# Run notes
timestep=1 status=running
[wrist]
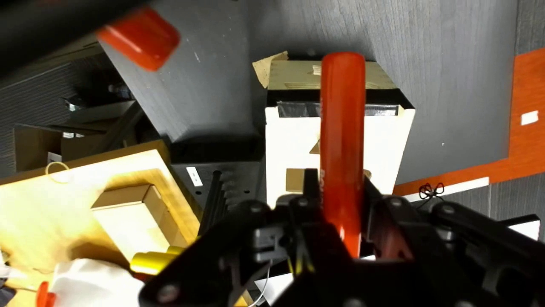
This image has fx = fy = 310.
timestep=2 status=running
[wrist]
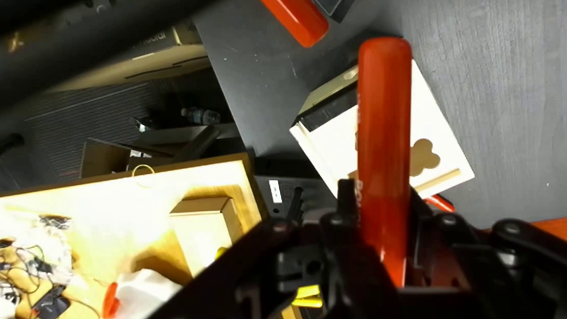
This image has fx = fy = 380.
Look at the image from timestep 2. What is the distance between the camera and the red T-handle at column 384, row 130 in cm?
13.9 cm.
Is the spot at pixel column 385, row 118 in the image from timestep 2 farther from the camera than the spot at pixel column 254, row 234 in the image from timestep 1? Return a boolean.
True
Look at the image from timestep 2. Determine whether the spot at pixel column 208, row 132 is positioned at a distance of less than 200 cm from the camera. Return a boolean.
True
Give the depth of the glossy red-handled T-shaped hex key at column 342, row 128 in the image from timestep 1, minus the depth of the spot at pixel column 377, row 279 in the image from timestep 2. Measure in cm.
5.1 cm.
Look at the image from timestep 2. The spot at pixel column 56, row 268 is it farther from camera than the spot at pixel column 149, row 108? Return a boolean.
False
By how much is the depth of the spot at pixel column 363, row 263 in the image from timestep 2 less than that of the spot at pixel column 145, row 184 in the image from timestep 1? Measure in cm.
40.8 cm.
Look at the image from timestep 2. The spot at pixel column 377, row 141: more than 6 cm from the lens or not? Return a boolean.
True
